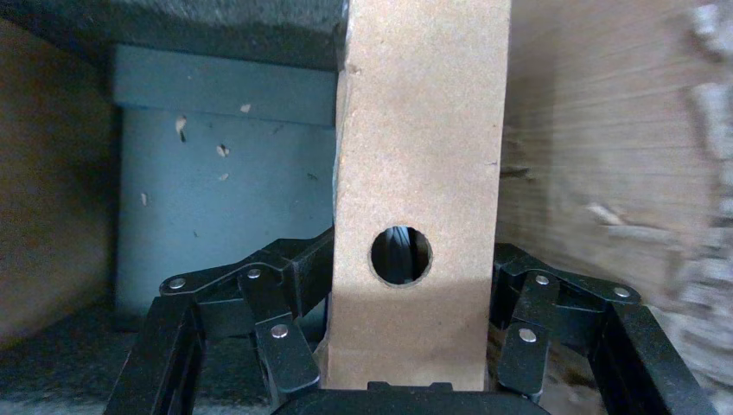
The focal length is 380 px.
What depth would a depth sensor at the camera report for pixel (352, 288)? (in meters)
Approx. 0.118 m.
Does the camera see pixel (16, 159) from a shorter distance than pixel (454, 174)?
No.
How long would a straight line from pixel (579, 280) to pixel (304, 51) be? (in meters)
Approx. 0.197 m.
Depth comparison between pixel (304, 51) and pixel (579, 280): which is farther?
Pixel (304, 51).
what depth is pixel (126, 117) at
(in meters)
Approx. 0.256 m.
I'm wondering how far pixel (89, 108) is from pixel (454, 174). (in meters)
Approx. 0.272 m.
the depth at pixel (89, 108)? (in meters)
Approx. 0.262 m.
